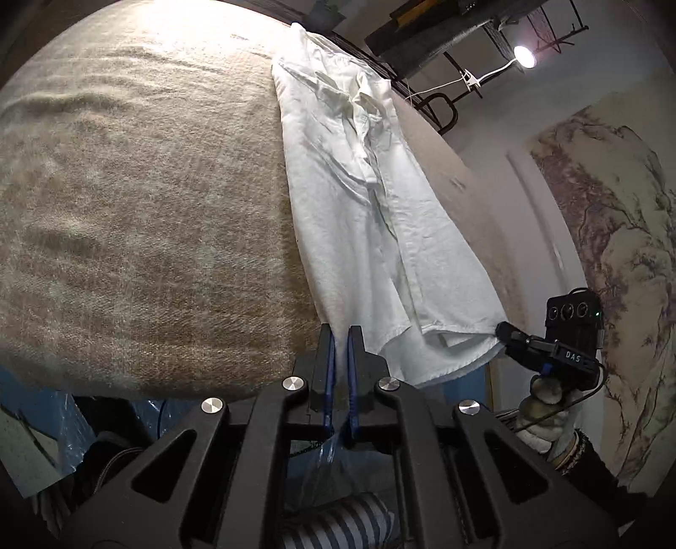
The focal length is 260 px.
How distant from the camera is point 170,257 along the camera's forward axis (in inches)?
4.67

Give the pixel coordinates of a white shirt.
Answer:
(359, 190)

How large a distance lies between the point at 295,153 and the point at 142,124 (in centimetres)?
12.6

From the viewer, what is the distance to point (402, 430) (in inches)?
2.43

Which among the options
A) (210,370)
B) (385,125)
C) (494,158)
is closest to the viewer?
(210,370)

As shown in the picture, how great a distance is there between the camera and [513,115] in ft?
3.640

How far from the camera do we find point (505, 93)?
113.9cm

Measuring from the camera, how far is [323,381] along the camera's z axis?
87mm

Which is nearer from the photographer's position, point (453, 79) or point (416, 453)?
point (416, 453)

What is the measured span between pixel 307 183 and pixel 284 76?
0.165 meters

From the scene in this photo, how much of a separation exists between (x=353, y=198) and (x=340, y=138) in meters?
0.081

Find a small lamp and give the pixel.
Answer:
(524, 55)

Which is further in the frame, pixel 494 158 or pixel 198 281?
pixel 494 158

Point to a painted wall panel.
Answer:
[613, 232]

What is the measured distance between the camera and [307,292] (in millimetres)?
170

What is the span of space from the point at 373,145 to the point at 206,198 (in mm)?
211

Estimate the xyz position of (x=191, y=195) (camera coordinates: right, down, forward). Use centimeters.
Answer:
(-9.2, -4.5, 13.8)

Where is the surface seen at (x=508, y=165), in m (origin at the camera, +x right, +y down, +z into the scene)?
(0.936, -0.567, 1.159)

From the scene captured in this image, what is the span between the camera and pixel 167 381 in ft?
0.316

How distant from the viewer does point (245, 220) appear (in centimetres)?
15.7
